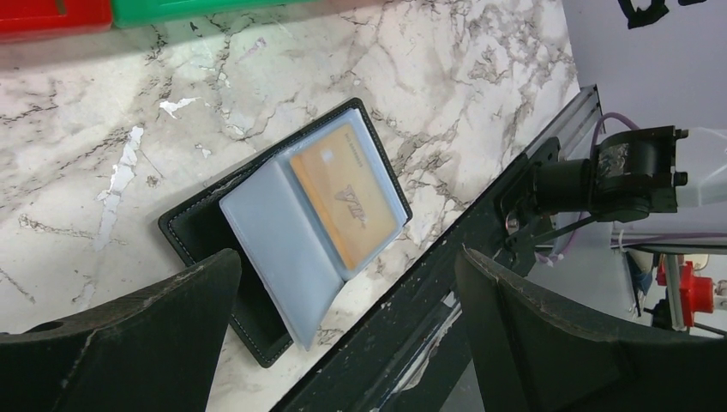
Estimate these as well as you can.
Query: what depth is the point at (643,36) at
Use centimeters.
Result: 55.7 centimeters
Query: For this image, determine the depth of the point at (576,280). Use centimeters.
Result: 56.9 centimeters
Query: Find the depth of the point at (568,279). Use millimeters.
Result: 546 millimeters
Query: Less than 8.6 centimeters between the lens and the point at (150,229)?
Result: no
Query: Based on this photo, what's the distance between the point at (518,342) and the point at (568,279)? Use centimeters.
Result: 52.9 centimeters
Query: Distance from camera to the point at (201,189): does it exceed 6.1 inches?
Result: yes
